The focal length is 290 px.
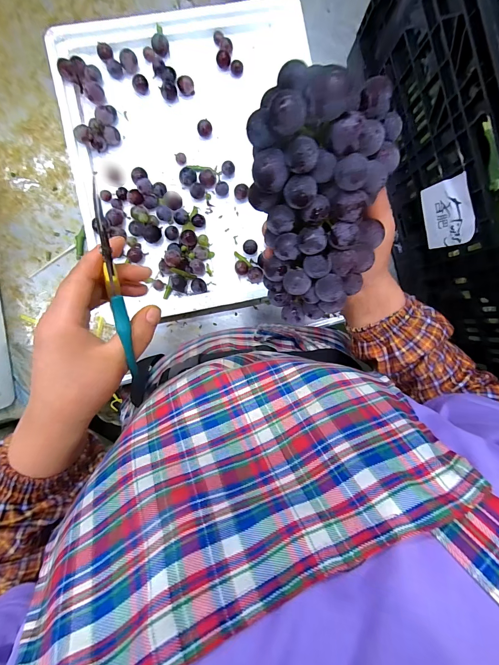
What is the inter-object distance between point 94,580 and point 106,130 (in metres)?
0.520

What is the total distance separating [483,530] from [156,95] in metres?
0.615

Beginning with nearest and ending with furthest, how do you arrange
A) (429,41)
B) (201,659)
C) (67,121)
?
(201,659) → (429,41) → (67,121)

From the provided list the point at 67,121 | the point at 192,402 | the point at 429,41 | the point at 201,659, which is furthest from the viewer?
the point at 67,121

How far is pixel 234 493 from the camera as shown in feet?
0.605

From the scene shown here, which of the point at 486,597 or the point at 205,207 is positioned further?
the point at 205,207

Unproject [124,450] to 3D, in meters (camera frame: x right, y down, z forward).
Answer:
(-0.091, 0.086, 0.217)

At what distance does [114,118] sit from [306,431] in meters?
0.521

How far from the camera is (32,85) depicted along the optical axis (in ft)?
1.487

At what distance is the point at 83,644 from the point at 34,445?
12.9 centimetres

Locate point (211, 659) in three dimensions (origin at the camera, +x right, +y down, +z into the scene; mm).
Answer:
(-16, 142, 131)

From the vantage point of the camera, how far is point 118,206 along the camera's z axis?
446 mm

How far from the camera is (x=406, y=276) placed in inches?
18.85

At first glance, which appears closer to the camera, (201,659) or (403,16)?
(201,659)

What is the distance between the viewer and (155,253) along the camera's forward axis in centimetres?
45.8

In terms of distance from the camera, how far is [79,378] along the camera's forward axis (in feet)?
0.700

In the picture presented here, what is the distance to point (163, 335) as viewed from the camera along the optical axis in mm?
483

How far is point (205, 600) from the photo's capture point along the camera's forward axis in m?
0.144

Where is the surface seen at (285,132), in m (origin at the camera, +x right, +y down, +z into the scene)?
(0.022, -0.122, 0.177)

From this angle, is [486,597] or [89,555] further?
[89,555]

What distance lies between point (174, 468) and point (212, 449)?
0.028 m

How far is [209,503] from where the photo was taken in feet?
0.582

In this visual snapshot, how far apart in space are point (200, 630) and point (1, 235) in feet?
1.873
